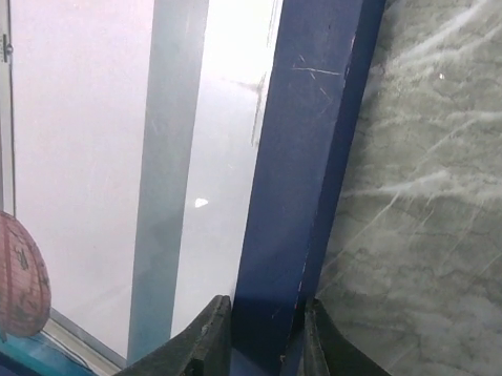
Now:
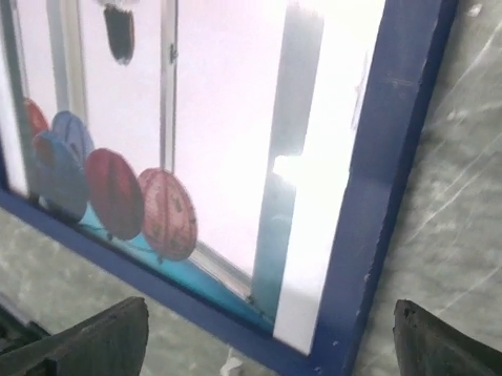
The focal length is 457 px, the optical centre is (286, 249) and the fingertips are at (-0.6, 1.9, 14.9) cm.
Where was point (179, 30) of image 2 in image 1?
[12, 14]
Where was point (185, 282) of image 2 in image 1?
[35, 365]
